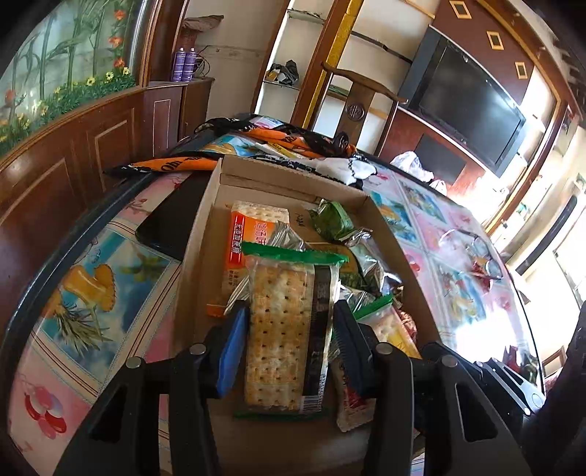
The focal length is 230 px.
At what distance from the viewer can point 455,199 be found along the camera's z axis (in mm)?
1640

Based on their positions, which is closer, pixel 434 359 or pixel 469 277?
pixel 434 359

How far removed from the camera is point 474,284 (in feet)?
1.016

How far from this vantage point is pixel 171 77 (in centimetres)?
89.6

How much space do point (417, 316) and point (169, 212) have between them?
272 millimetres

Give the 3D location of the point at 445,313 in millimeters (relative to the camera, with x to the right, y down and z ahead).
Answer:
(200, 88, 235)

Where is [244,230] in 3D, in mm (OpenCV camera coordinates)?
(-41, -14, 189)

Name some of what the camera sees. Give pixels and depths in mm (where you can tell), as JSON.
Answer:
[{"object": "green-edged cracker pack", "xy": [282, 330], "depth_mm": 102}, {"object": "white cloth", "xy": [344, 168]}, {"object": "wooden chair", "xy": [363, 99], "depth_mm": 880}, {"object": "cardboard box", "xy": [205, 220], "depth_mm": 194}, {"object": "black tablet", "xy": [169, 227], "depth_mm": 196}, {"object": "green pouch", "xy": [330, 220], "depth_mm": 243}]

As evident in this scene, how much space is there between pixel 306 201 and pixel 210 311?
7.67 inches

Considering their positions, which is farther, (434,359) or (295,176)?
(295,176)

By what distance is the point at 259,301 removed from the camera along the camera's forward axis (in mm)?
105

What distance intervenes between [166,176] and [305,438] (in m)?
0.320

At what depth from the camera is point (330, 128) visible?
1.397m

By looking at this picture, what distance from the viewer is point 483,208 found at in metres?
1.648

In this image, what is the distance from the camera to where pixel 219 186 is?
256 mm

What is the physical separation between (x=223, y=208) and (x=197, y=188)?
0.167ft

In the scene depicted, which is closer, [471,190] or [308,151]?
[308,151]

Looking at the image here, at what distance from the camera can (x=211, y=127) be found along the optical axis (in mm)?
393
